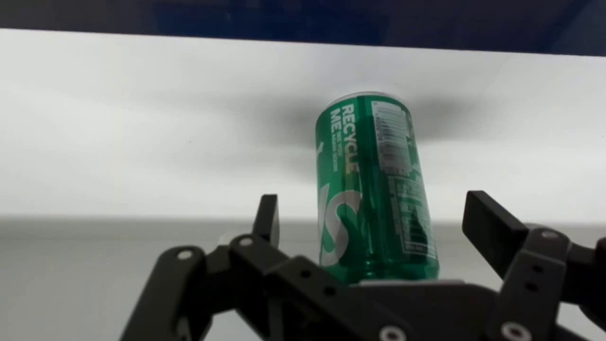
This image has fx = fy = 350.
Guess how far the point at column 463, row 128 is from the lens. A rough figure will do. Close to 0.23 m.
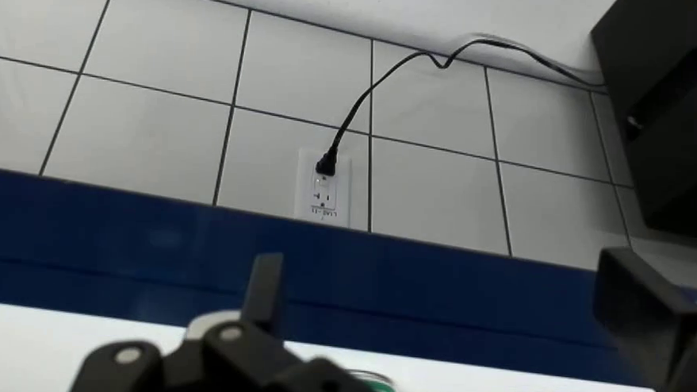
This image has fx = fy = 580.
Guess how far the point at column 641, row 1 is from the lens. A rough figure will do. Close to 0.84 m.
